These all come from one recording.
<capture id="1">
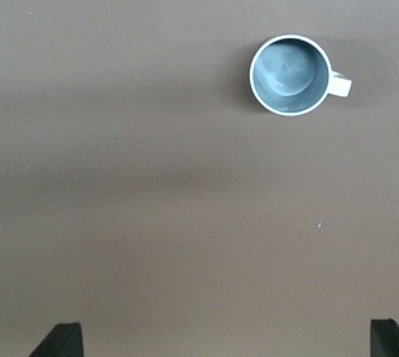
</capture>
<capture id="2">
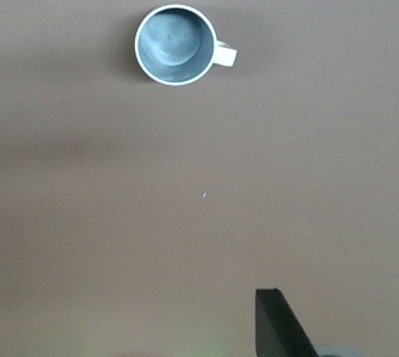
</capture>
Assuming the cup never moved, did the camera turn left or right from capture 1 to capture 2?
Right
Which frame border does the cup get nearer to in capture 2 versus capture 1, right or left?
Left
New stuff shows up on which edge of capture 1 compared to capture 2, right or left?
Left
